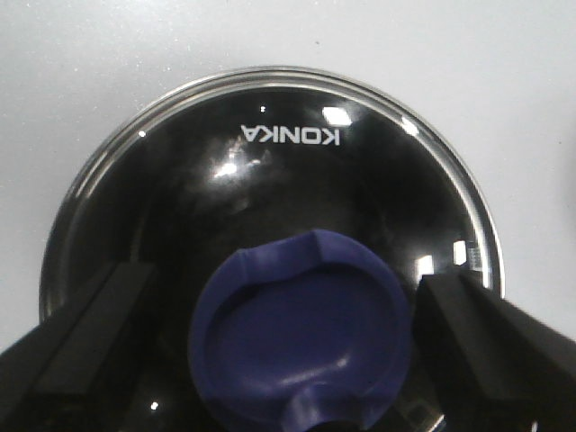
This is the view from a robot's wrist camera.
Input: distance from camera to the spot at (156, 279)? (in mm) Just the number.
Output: 104
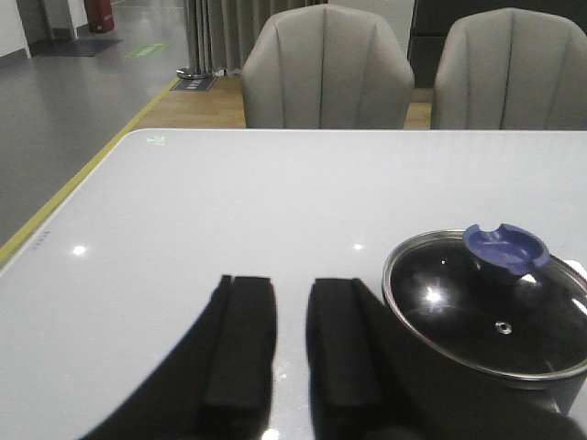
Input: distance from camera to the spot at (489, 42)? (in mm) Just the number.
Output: 1270
